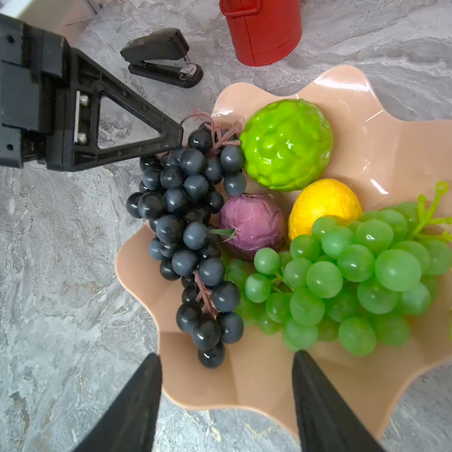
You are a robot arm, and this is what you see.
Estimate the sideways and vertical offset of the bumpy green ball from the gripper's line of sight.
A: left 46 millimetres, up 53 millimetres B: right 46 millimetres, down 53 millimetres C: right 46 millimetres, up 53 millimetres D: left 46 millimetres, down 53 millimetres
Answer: C: right 46 millimetres, up 53 millimetres
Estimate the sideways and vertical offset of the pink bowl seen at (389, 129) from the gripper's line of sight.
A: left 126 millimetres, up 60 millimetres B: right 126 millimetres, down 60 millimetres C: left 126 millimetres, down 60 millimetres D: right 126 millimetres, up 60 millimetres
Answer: D: right 126 millimetres, up 60 millimetres
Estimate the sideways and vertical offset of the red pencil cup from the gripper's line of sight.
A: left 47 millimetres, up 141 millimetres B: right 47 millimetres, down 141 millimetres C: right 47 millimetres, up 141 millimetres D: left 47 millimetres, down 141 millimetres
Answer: C: right 47 millimetres, up 141 millimetres
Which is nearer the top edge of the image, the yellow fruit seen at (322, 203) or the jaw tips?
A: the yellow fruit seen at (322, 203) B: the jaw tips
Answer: A: the yellow fruit seen at (322, 203)
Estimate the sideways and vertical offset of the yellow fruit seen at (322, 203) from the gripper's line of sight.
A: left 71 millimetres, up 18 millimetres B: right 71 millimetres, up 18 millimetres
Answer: B: right 71 millimetres, up 18 millimetres
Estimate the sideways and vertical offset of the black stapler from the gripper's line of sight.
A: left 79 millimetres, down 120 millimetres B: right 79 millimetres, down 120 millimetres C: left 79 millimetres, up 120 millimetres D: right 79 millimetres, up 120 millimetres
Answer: C: left 79 millimetres, up 120 millimetres
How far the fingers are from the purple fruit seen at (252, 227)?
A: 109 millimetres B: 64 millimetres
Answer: A: 109 millimetres
